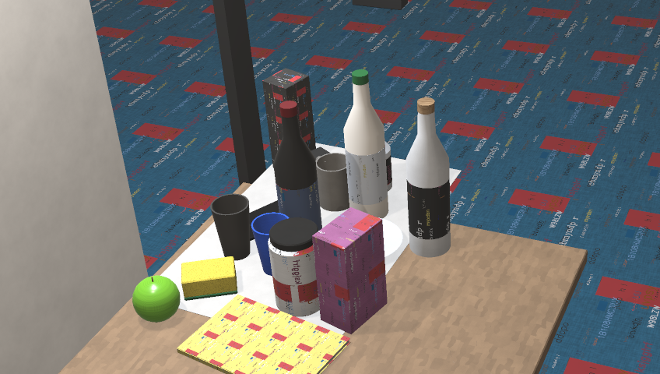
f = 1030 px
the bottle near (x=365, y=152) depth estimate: 6.3 feet
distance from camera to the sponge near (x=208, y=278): 5.9 feet
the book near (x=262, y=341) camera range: 5.6 feet
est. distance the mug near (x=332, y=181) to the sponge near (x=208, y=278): 1.1 feet
